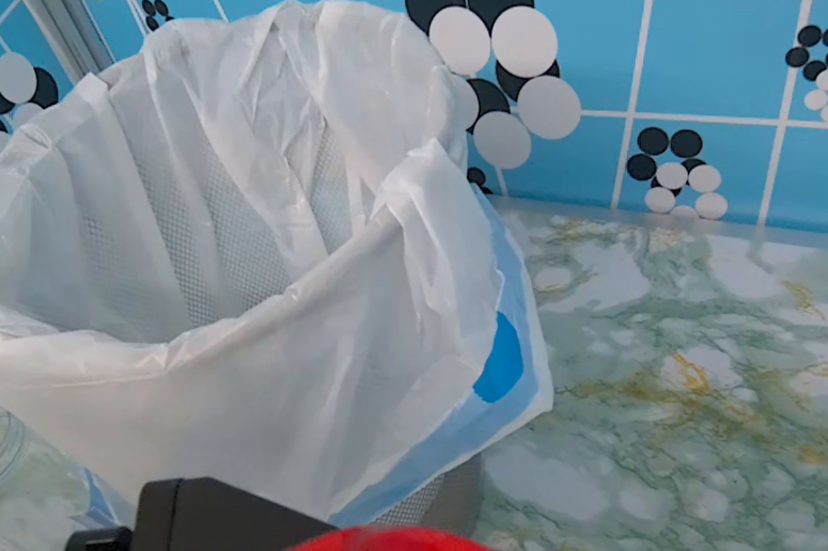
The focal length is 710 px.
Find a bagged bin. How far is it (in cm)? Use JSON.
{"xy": [225, 170], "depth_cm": 43.3}
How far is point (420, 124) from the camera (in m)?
0.314
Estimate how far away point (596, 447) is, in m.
0.493
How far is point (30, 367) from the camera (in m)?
0.256
